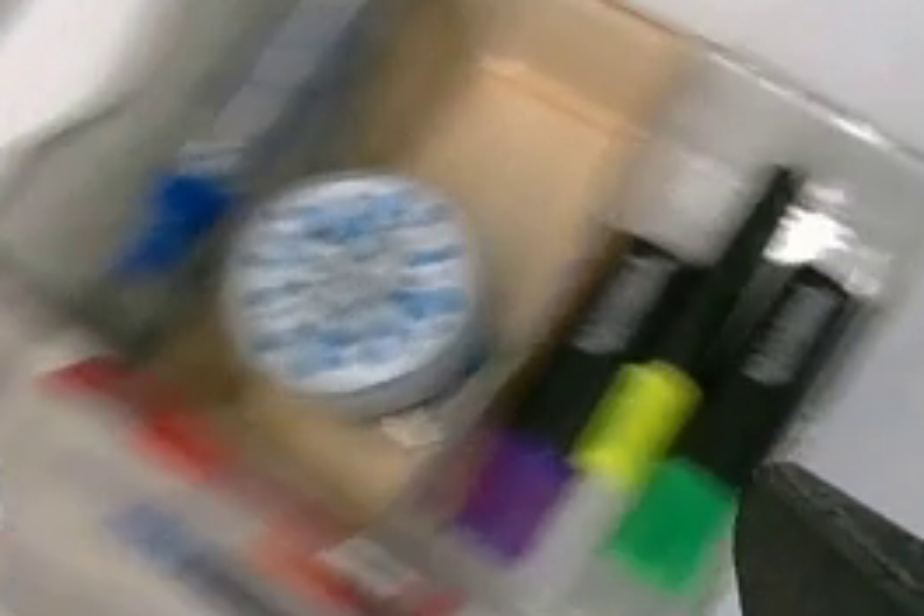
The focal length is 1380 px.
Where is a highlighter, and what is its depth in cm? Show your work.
Position in the image: (645, 404)
Endpoints: (596, 478), (800, 185)
Size in pixels = √((800 − 596)² + (478 − 185)²) = 357 px
True size ≈ 11.1 cm
Distance from the camera = focal length × true size / size in pixels = 1380 × 11.1 / 357 = 42.9 cm
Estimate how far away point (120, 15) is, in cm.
49.5
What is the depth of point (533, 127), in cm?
44.9
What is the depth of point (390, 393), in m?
0.364
